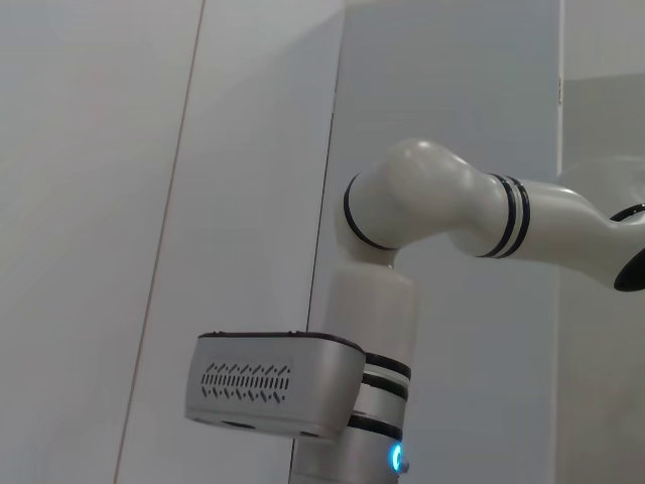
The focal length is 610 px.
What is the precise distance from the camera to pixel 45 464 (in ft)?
1.880

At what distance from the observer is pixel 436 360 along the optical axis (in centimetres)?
93.5

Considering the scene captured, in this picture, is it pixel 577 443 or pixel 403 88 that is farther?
pixel 577 443

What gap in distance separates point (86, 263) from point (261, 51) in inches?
17.56

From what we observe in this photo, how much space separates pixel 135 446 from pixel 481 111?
28.89 inches

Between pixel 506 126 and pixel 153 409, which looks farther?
pixel 506 126

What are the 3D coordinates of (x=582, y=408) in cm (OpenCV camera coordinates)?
(80.4, 49.5, 187.2)

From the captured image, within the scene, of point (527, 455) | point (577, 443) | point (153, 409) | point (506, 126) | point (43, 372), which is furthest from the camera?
point (577, 443)

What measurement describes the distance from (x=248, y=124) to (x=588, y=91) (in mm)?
1537

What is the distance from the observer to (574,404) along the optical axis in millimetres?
1880

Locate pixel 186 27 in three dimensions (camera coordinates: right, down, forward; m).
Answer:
(-0.157, -0.266, 0.755)

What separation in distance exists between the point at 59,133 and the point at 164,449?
0.371 metres

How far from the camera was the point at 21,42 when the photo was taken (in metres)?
0.553

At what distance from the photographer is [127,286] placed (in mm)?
663

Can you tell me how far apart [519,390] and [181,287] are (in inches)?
19.73

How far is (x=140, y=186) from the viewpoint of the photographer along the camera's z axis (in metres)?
0.682

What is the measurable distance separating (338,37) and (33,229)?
74.8 cm

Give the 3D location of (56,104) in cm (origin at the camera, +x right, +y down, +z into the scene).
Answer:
(-24.5, -13.3, 58.6)

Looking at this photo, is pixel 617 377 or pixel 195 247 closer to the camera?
pixel 195 247

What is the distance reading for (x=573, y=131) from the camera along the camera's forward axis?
6.559 ft

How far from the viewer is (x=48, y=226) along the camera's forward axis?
1.894 ft

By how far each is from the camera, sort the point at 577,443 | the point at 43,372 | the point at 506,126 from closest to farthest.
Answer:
the point at 43,372, the point at 506,126, the point at 577,443

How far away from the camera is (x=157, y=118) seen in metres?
0.708
